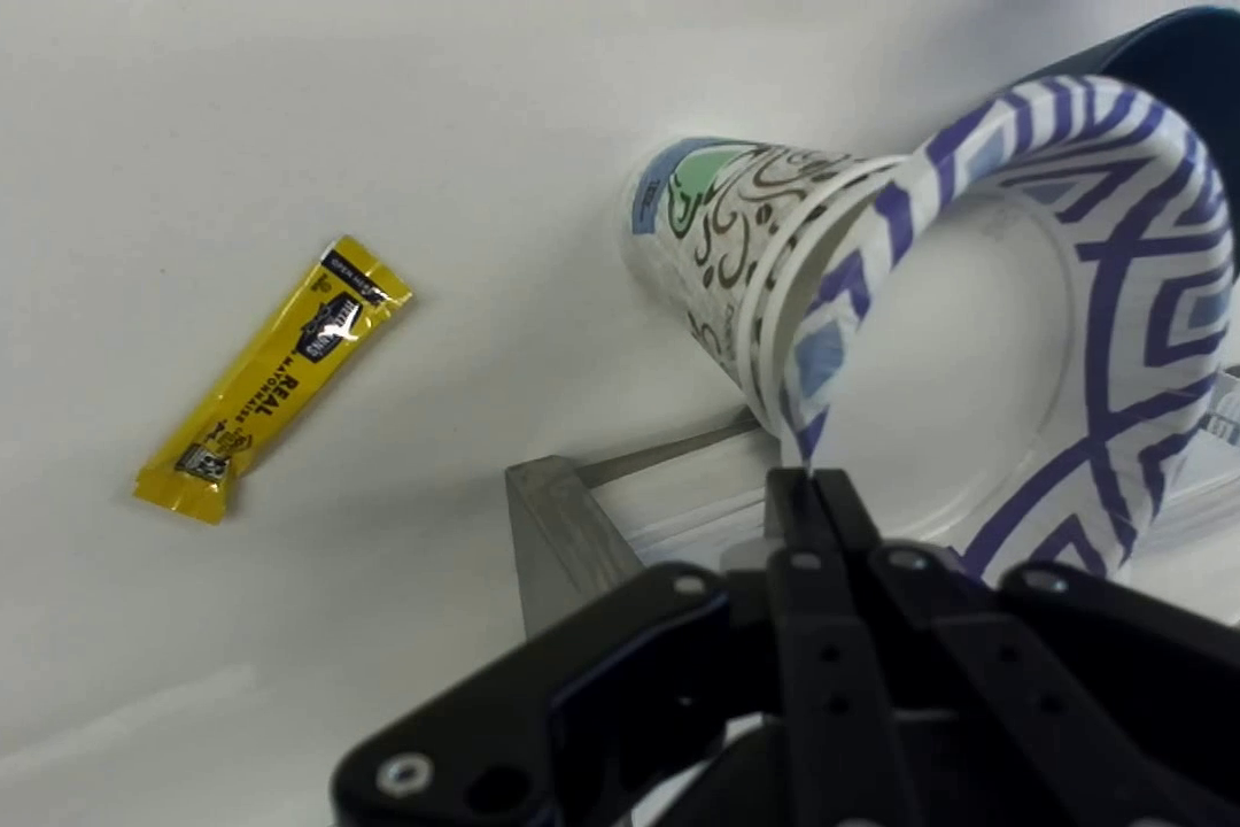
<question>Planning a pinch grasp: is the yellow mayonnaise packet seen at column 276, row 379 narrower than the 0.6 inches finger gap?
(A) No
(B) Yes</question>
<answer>A</answer>
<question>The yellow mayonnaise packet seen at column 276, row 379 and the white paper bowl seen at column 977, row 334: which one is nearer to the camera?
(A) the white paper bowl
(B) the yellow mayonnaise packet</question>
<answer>A</answer>
